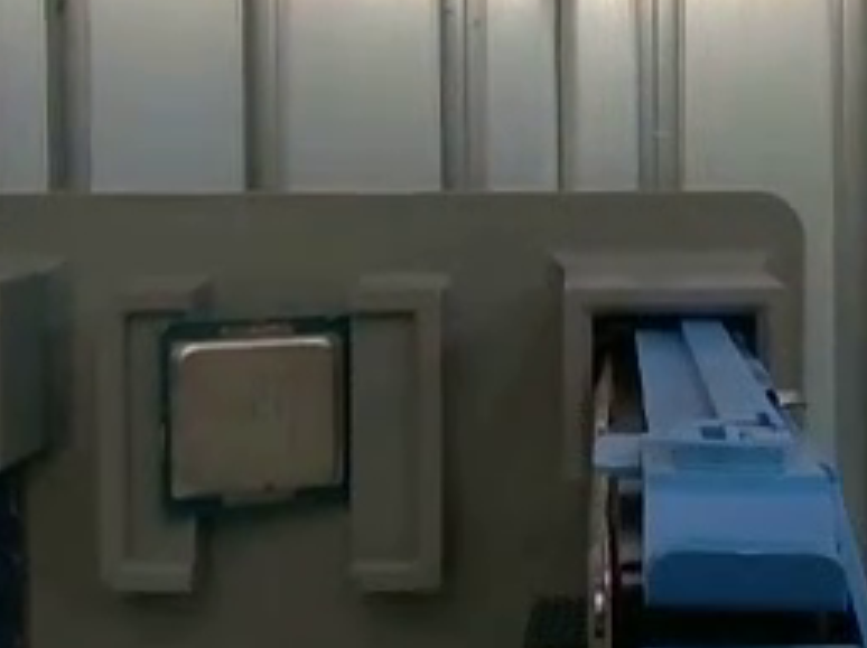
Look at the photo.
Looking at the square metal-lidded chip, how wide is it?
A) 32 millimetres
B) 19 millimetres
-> A
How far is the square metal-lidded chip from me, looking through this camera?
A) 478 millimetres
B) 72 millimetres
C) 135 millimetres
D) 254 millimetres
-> D
